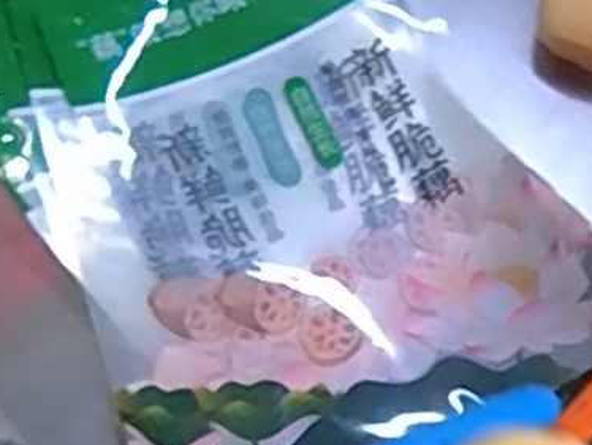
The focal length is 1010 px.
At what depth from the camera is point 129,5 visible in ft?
1.813

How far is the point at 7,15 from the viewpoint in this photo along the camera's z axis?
1.744 feet

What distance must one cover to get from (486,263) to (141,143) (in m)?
0.189

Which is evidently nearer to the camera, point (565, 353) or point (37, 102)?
point (565, 353)

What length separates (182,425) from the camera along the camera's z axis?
19.37 inches

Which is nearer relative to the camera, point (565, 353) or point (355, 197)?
point (565, 353)

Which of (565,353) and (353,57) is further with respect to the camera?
(353,57)

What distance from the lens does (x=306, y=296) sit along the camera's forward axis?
508 millimetres

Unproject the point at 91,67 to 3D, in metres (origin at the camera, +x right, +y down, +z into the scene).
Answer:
(-0.106, -0.082, 0.544)

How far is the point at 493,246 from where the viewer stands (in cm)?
50.4

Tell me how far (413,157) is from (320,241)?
0.218 ft

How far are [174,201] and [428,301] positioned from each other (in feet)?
0.458

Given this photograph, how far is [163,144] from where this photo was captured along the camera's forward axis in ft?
1.765

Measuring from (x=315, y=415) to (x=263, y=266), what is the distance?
7.8cm

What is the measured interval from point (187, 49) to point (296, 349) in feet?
0.565

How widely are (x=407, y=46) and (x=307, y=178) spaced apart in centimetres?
8.9

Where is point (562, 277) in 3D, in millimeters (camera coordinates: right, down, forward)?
(130, 27, 482)

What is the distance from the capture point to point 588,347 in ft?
1.531

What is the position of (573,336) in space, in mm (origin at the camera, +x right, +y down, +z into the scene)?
(133, 55, 474)

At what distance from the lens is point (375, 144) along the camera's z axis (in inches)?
20.92

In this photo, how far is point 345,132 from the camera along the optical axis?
53.4 centimetres
